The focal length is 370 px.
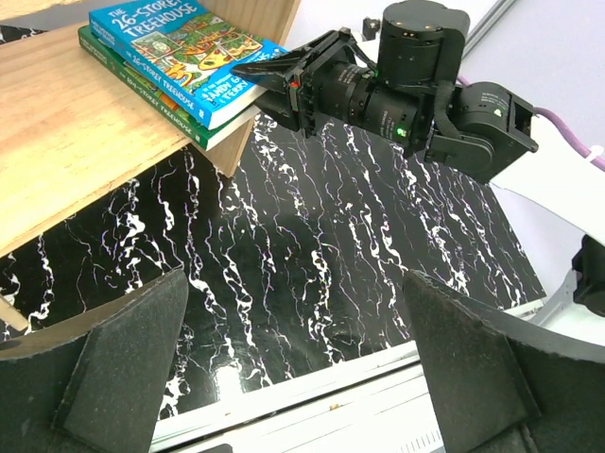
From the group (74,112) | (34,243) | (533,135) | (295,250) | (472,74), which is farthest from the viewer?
(472,74)

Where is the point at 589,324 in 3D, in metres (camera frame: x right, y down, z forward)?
(0.363, 0.120, 0.463)

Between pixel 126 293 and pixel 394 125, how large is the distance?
0.44 meters

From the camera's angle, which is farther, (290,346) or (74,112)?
(290,346)

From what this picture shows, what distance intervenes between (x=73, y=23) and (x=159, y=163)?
306mm

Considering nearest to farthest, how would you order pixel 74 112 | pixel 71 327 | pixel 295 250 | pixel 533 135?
pixel 71 327 → pixel 533 135 → pixel 74 112 → pixel 295 250

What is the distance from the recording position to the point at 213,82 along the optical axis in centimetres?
39.0

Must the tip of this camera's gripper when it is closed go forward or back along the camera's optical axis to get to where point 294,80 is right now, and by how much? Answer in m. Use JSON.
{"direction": "forward", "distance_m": 0.212}

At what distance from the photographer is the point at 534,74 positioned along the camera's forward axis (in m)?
0.87

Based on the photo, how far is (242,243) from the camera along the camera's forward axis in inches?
25.06

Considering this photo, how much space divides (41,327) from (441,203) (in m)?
0.80

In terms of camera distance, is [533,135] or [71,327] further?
[533,135]

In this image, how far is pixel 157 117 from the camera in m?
0.42

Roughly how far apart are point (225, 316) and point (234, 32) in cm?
39.8

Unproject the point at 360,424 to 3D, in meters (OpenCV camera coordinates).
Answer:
(0.089, 0.307, 0.578)

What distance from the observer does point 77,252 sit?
53.2 centimetres

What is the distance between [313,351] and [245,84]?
418 mm

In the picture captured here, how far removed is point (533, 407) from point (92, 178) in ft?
1.32

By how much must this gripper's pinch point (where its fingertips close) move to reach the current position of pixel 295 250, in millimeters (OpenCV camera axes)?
(-14, 18, 520)

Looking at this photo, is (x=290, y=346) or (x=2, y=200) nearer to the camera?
(x=2, y=200)

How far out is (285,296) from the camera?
2.044 ft

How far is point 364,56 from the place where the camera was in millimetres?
417

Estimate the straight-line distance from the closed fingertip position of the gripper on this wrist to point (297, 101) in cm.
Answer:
26.7

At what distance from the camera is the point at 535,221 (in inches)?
35.19

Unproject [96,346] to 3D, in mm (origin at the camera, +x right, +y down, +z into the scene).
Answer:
(-46, 26, 81)

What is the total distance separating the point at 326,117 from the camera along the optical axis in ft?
1.33

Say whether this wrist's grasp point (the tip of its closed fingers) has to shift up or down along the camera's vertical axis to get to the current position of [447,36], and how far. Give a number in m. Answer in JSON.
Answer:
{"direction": "up", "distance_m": 0.170}
